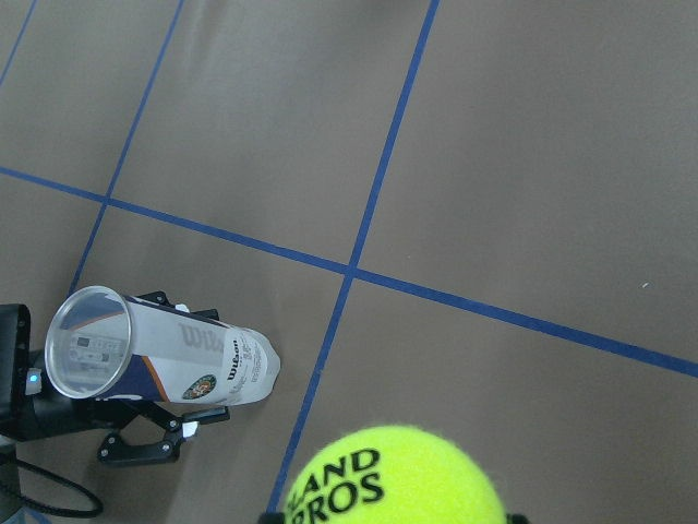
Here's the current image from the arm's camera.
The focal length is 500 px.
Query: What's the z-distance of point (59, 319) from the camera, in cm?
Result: about 36.1 centimetres
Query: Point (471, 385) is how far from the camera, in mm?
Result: about 429 millimetres
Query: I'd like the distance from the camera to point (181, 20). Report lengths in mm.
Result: about 715 millimetres
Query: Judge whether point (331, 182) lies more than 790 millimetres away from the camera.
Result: no
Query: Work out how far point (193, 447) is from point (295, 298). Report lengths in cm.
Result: about 19.5 centimetres
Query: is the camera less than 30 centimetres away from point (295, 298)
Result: no
